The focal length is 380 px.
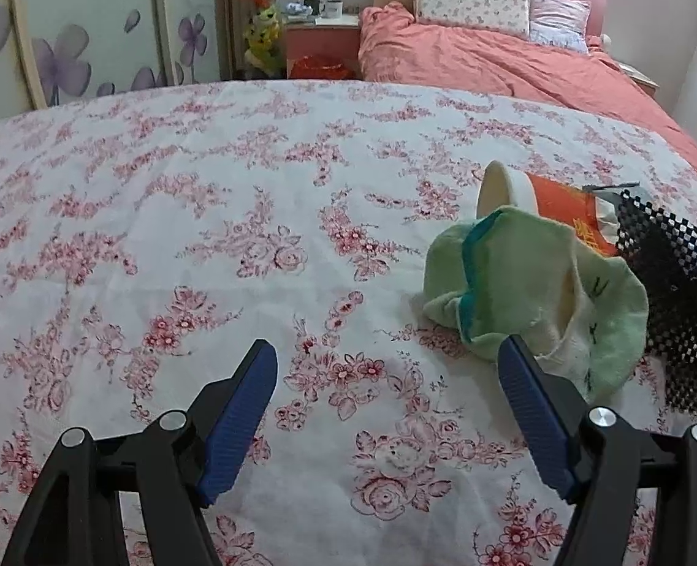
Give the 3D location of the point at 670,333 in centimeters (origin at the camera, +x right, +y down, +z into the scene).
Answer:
(17.4, 3.3, 15.0)

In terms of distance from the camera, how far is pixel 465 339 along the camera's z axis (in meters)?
0.155

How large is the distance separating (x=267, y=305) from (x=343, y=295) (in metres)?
0.037

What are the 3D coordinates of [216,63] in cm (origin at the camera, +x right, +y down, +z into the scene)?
(-80.7, -124.7, 184.2)

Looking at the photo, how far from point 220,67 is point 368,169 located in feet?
7.233

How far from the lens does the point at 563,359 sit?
13.0 cm

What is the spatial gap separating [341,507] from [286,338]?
0.250ft

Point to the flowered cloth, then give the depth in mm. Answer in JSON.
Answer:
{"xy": [146, 215], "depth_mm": 214}

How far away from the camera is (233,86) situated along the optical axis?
34.9 cm

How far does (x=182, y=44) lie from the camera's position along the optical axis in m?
1.372

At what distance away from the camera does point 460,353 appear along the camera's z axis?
0.161 meters

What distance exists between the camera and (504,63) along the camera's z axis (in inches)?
49.45

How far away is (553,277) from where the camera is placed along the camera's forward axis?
0.137 m

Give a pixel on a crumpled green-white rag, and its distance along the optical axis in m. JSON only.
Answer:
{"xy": [526, 289], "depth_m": 0.142}

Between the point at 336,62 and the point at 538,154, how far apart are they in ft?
5.896

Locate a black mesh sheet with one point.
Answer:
(680,313)

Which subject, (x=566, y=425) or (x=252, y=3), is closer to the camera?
(x=566, y=425)

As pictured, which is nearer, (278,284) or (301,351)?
(301,351)

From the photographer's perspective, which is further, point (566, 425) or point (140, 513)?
point (140, 513)

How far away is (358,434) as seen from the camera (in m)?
0.138
